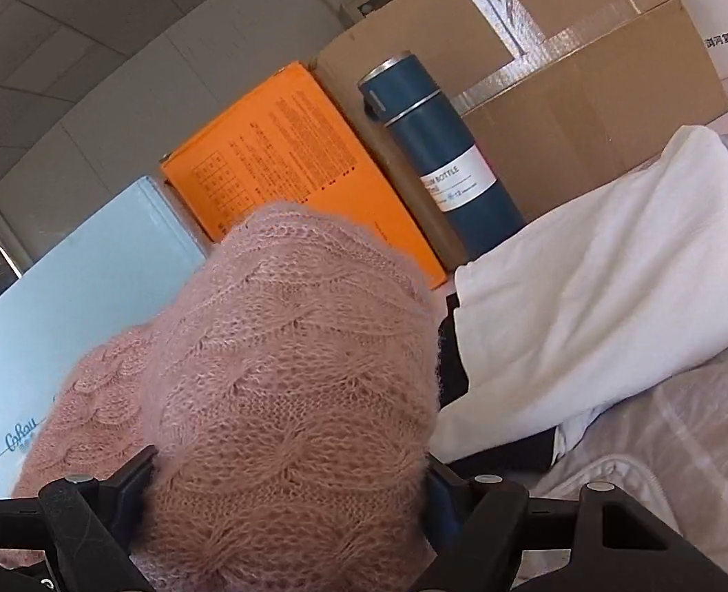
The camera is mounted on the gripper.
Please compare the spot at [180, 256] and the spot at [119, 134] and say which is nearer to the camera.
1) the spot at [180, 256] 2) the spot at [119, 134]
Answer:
1
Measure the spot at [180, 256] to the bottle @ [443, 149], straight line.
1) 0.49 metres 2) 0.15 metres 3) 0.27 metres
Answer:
3
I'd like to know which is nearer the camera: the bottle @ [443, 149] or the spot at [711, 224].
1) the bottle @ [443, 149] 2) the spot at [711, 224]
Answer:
2
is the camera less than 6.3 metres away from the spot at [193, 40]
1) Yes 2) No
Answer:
1
